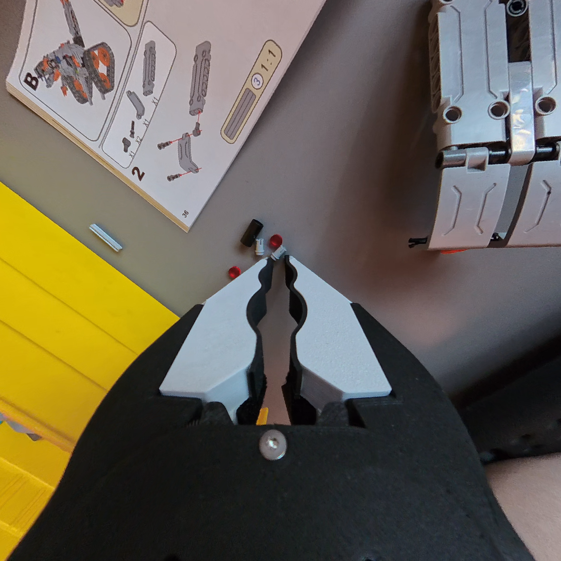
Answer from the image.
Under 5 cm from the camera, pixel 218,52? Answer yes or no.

No.

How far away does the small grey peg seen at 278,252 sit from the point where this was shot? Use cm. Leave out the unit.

15.0

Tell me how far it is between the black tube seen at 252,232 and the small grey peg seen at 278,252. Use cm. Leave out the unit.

2.1

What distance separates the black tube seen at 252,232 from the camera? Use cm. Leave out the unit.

14.4

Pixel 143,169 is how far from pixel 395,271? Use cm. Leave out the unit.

16.8

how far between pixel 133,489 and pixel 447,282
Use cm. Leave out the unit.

17.2

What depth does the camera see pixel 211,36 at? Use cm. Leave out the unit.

11.0

